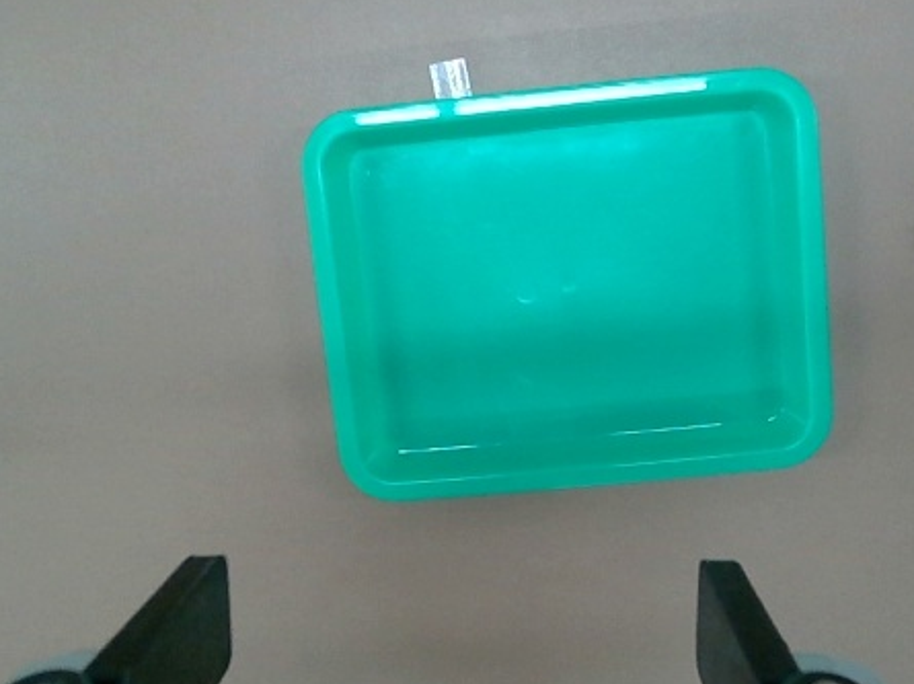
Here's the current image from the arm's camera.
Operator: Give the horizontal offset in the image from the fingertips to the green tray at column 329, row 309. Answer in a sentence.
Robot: My estimate is 11.3 cm to the left.
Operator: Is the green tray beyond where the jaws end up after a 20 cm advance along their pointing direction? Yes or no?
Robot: yes
